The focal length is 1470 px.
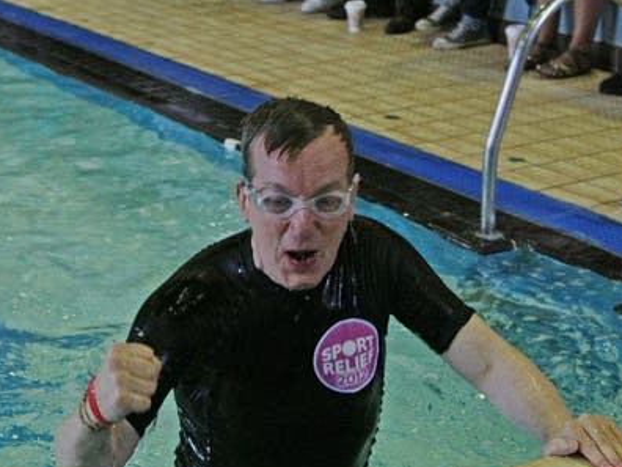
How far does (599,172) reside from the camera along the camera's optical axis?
19.5 feet

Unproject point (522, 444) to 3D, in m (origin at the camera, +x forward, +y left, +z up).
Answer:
(4.28, -0.61, -0.61)

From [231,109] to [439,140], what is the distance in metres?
1.13

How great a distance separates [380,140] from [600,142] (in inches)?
37.2

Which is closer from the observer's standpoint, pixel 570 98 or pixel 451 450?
pixel 451 450

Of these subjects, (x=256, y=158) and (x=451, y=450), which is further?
(x=451, y=450)

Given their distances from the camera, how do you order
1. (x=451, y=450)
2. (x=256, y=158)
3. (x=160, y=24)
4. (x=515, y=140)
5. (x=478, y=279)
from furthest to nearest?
(x=160, y=24) → (x=515, y=140) → (x=478, y=279) → (x=451, y=450) → (x=256, y=158)

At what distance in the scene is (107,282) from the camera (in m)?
5.41

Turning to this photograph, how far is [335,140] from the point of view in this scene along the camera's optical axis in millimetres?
2556

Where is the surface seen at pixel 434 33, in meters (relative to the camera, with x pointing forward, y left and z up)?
(8.58, -0.71, 1.15)

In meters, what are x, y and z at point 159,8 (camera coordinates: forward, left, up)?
(9.57, 0.98, 1.45)

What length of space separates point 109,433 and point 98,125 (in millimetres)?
4936

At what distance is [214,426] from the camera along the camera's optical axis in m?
2.78

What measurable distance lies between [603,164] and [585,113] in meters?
0.86

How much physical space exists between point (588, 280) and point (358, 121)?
2.06m

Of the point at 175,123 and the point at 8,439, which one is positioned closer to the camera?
the point at 8,439

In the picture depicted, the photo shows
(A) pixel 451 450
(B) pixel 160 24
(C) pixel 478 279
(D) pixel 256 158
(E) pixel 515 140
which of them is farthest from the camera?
(B) pixel 160 24

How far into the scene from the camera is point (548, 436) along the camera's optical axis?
274 cm

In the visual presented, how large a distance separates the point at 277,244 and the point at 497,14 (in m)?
6.13

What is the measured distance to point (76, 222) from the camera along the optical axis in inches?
235

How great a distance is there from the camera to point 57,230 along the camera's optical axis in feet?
19.3

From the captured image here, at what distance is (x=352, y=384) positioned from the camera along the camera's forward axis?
8.97ft

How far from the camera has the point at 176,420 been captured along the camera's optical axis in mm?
4453
